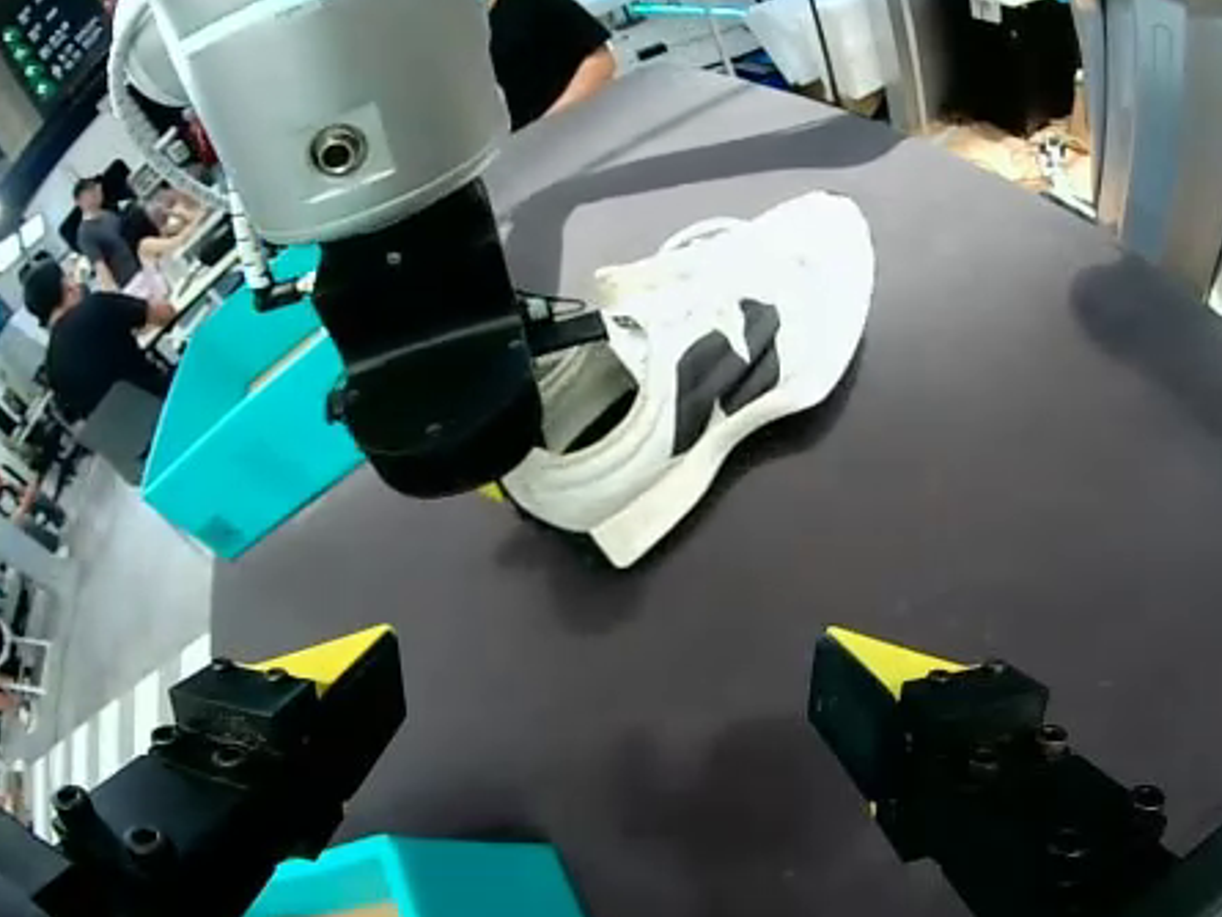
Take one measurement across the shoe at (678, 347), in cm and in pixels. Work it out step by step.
True size ~ 12.3 cm
Opposite edges: (612, 270), (752, 433)
Apparent size = sqrt((752 - 612)**2 + (433 - 270)**2) = 215 px
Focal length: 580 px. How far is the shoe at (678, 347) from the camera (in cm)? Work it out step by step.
Distance from the camera = focal length * true size / apparent size = 580 * 12.3 / 215 = 33.2 cm
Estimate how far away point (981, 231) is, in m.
0.433
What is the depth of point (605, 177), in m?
0.748
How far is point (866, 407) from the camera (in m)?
0.381
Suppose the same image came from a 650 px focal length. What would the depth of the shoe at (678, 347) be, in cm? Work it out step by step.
Distance from the camera = focal length * true size / apparent size = 650 * 12.3 / 215 = 37.2 cm
